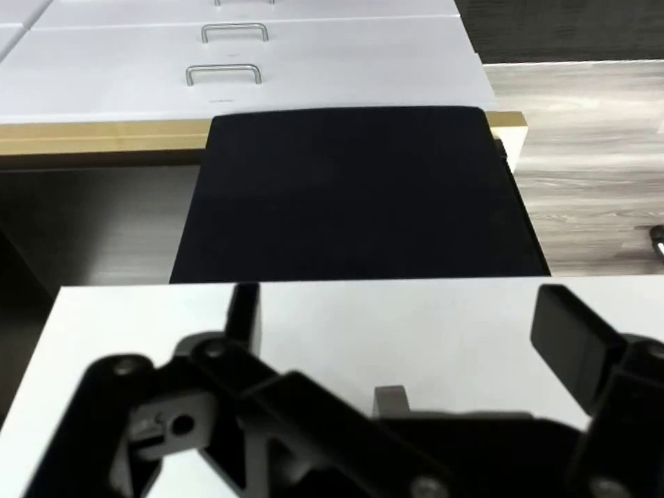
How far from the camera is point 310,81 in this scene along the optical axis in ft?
2.423

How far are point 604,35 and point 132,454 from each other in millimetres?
1807

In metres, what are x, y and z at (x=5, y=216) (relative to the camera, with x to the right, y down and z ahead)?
(-0.476, -0.048, 0.716)

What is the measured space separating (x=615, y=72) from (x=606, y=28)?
167 millimetres

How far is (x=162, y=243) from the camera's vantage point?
0.772 metres

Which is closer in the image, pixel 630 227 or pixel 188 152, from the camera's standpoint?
pixel 188 152

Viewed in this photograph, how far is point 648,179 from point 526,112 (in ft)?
2.039

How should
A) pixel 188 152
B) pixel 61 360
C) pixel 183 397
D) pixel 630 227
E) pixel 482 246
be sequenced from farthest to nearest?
pixel 630 227, pixel 188 152, pixel 482 246, pixel 61 360, pixel 183 397

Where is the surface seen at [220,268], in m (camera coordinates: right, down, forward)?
(-0.098, 0.017, 0.444)

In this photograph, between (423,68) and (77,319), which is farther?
(423,68)

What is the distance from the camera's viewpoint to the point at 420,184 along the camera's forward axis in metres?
0.521

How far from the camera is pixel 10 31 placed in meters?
0.870

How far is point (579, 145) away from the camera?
6.038ft

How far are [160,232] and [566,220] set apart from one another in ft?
5.972

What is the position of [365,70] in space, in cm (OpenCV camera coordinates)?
(4.9, -26.6, 76.1)

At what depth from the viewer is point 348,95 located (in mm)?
708

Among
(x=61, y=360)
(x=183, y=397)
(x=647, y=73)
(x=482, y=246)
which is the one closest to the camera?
(x=183, y=397)

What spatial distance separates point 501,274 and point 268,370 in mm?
373

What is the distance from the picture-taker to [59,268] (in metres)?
0.809

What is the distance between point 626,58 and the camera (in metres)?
1.604

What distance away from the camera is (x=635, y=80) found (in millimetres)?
1664

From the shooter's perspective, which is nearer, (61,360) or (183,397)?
(183,397)

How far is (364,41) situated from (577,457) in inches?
32.95
